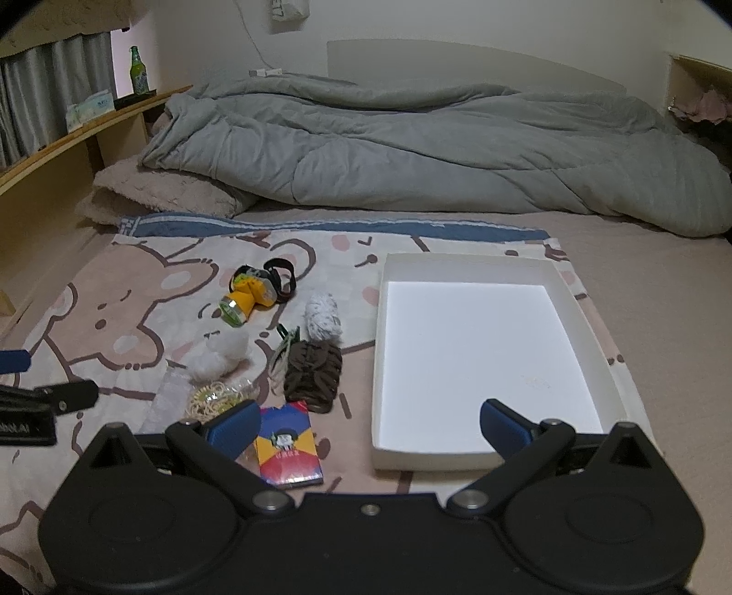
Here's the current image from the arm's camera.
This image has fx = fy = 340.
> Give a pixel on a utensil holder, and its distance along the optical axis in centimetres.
Not found.
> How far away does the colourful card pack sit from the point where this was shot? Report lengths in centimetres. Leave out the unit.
32.0
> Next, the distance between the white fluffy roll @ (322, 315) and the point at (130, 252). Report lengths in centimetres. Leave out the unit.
52.4
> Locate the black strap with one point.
(289, 287)
